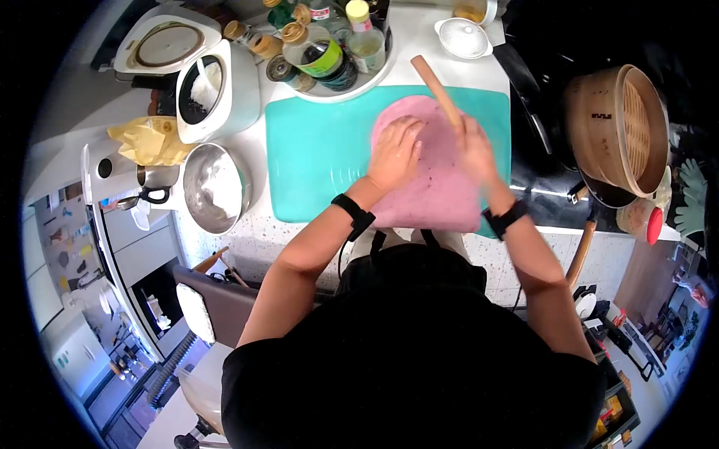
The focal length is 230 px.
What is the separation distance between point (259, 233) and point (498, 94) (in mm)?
1668

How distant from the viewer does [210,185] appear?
588 mm

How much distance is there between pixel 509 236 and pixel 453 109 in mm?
249

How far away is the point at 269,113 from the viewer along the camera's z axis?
0.50 metres

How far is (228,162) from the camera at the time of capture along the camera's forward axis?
0.57 meters

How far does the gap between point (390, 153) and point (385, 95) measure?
190mm

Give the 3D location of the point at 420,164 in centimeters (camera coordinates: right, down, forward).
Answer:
(10.8, -13.5, 50.2)

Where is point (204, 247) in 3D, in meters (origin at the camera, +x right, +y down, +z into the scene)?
(-1.579, 0.214, 1.736)

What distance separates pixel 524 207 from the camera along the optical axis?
12.93 inches

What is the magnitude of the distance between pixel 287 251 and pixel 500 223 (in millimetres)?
352

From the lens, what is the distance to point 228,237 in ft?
5.32

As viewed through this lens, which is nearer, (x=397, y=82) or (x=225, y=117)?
(x=225, y=117)

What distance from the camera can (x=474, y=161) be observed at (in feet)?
1.15

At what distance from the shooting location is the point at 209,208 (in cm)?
56.2

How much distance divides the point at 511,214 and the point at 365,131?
354 mm

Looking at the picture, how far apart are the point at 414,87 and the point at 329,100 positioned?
19.9 cm

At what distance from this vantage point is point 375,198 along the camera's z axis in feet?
1.33

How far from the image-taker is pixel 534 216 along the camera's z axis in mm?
496

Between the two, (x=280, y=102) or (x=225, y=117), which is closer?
(x=225, y=117)

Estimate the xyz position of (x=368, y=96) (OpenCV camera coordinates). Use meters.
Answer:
(-0.010, -0.293, 0.468)
